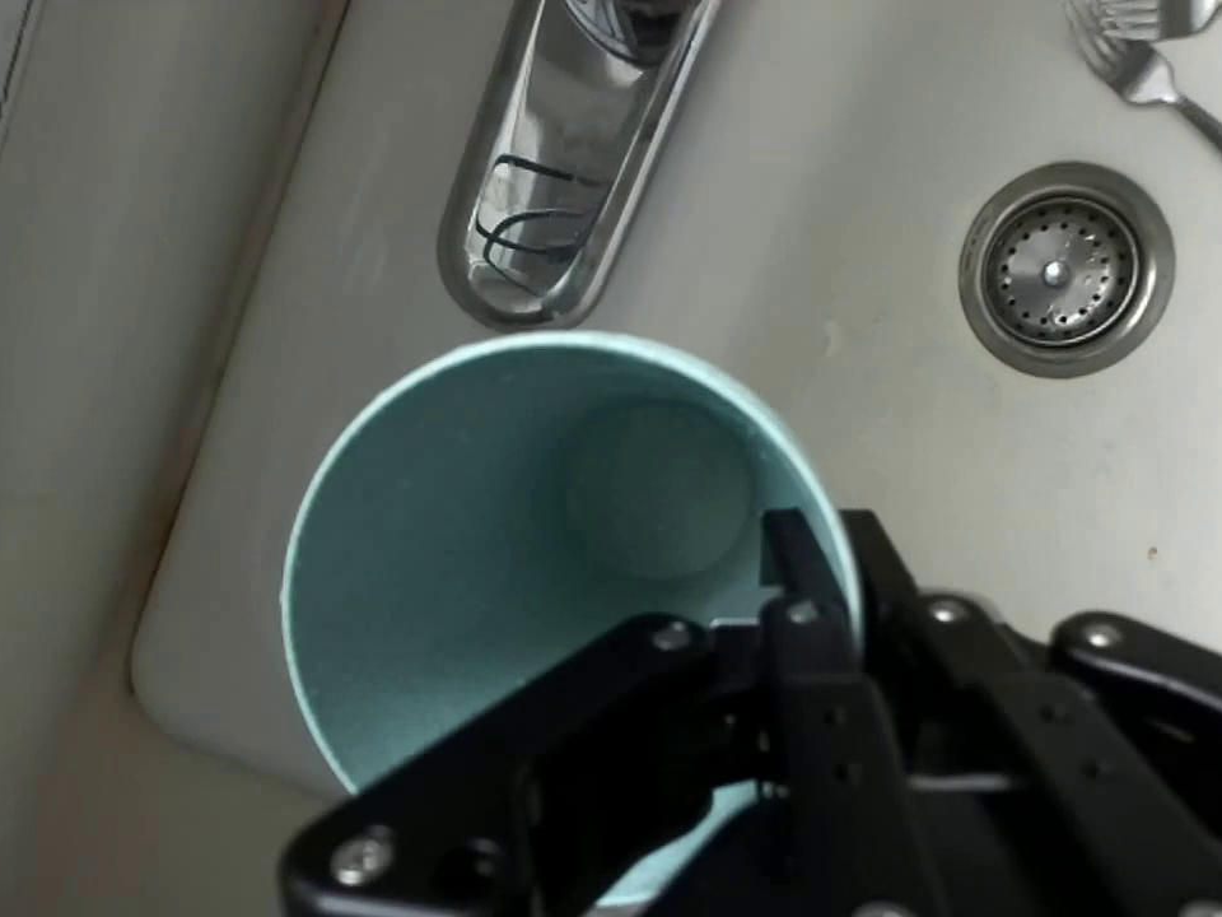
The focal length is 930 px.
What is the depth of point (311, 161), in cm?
30.9
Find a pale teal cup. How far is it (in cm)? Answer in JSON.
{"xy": [542, 488], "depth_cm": 24.7}
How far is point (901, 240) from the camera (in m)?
0.51
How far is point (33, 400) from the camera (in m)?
0.26
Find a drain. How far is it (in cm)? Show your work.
Position in the image: (1069, 246)
Endpoints: (1067, 163), (1067, 376)
Apparent span = 376 - 163 = 213 px
Physical span ≈ 11.4 cm
Depth = focal length × physical span / apparent span = 930 × 11.4 / 213 = 49.8 cm
